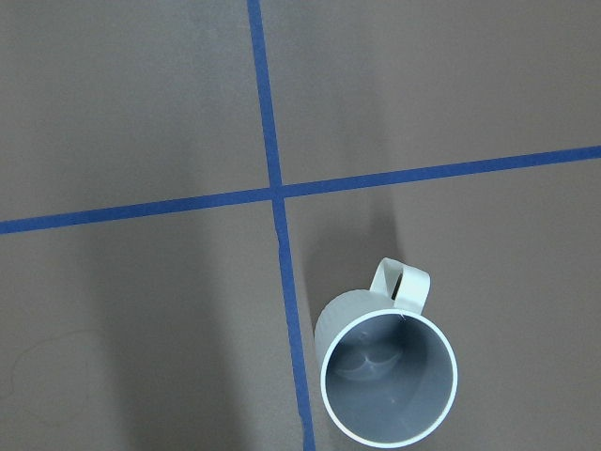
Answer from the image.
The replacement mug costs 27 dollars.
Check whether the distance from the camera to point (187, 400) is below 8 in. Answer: nope
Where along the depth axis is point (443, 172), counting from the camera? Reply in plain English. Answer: The z-distance from the camera to point (443, 172) is 14.0 in.
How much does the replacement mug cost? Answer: The replacement mug costs 27 dollars.
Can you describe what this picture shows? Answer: A white mug with a handle sits on a grey surface marked with crossing blue lines, seen from above.
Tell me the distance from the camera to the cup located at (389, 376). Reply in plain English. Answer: In camera coordinates, the cup located at (389, 376) has a depth of 13.4 in.
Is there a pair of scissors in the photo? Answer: No, there are no scissors.
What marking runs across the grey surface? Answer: Blue lines cross each other on the grey surface.
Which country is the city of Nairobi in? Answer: Kenya
